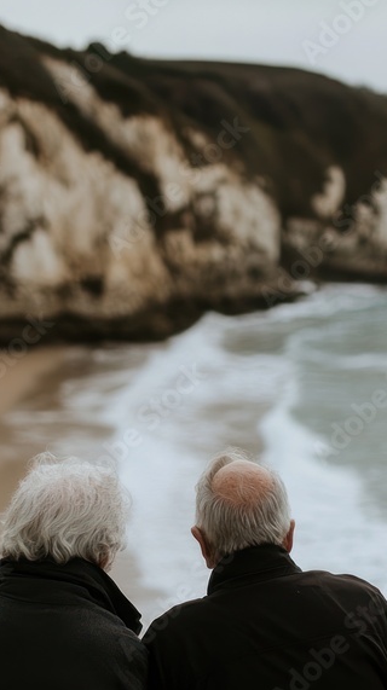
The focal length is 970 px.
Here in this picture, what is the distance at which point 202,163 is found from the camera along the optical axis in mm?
19258

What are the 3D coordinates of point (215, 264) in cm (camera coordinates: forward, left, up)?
(1928, -44, 158)

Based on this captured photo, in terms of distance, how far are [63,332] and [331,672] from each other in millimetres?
13016

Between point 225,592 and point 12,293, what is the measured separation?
1215 centimetres

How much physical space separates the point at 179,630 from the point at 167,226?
15.7 m

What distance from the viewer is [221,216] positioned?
64.1 feet

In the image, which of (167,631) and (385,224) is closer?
(167,631)

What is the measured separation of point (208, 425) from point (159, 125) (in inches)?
317

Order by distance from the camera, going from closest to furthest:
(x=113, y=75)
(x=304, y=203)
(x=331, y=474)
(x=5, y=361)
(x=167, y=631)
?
(x=167, y=631), (x=331, y=474), (x=5, y=361), (x=113, y=75), (x=304, y=203)

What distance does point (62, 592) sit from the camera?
8.53 feet

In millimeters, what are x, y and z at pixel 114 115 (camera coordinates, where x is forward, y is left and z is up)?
(17170, 1375, 3954)

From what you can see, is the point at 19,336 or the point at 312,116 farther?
the point at 312,116

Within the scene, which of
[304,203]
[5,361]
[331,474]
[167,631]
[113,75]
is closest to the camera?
[167,631]

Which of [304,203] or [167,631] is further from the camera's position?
[304,203]

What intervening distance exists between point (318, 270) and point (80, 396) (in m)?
12.5

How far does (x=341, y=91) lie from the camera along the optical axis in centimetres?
2697

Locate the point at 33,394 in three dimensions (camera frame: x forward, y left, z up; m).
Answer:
(12.35, 2.05, -0.64)

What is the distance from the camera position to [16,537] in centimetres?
268

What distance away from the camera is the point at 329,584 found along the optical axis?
8.78 ft

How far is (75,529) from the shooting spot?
2670 millimetres

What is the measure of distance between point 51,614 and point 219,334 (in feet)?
50.6

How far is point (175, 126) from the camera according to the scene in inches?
747

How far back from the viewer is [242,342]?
17335 mm
